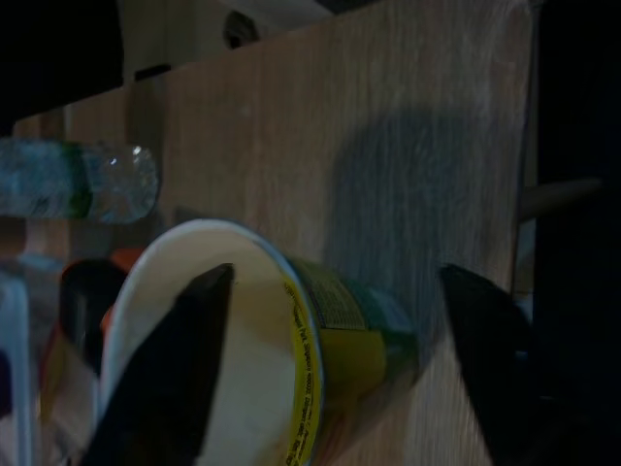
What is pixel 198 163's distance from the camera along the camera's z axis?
0.264m

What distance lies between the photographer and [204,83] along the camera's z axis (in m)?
0.258

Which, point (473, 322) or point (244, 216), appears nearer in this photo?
point (473, 322)

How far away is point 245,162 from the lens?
0.768 ft

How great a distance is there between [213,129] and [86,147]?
0.111 m

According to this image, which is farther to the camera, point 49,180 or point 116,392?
point 49,180

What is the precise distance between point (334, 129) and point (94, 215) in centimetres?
20.4

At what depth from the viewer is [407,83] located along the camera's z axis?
17.1 centimetres

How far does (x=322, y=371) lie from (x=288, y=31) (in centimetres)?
18.7

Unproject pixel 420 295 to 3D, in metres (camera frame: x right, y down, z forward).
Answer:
(0.045, 0.027, 0.169)

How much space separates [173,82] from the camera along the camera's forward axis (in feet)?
0.923

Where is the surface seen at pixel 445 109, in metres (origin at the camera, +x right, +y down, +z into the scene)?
(0.054, -0.051, 0.162)

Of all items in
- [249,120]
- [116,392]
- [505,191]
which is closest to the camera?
[116,392]

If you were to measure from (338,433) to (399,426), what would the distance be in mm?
87

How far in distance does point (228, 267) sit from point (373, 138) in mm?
100

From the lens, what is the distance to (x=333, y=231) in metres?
0.195

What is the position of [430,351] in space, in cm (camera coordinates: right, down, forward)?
(4.9, 5.1, 16.6)

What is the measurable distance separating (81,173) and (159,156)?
0.177ft

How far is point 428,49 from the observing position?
165mm

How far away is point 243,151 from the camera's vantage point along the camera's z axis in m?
0.235

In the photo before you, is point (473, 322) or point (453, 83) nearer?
point (473, 322)

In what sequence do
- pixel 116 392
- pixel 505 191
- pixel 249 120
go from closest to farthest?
pixel 116 392 → pixel 505 191 → pixel 249 120

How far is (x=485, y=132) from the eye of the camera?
6.01 inches
